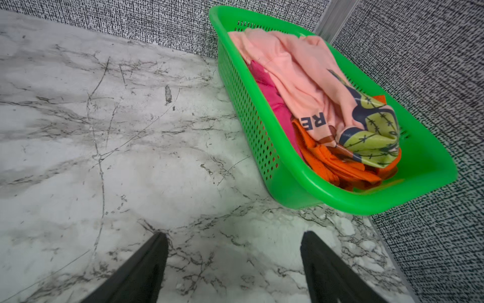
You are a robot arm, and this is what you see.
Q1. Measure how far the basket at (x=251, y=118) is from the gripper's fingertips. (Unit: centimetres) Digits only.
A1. 15.3

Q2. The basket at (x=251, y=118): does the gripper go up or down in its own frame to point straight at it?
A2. up

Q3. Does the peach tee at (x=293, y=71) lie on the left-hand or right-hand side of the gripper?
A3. right

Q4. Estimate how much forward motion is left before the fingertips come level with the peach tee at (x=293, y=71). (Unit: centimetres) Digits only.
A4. 16.7

